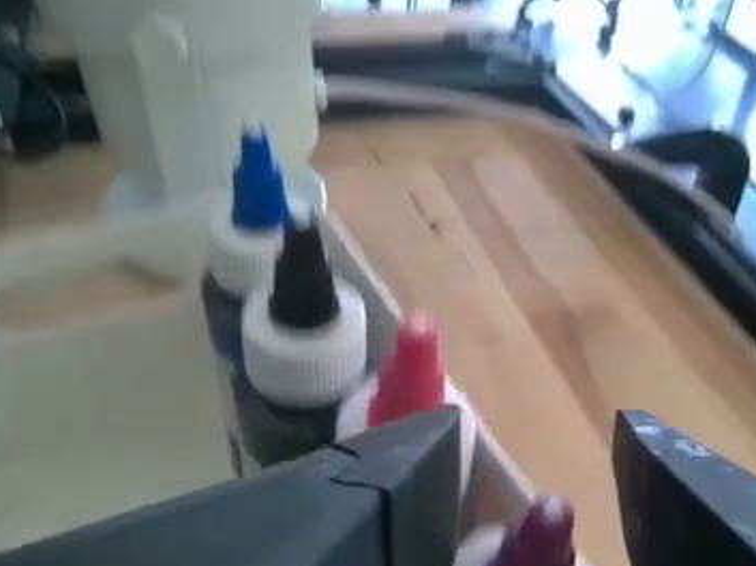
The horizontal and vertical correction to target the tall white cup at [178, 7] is 5 in to the left and 3 in up.
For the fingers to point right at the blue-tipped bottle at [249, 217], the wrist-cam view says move up.
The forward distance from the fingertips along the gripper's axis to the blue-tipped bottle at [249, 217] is 3 in.
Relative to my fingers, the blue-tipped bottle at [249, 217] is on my left.
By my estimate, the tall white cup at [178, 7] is 9 in from the camera.
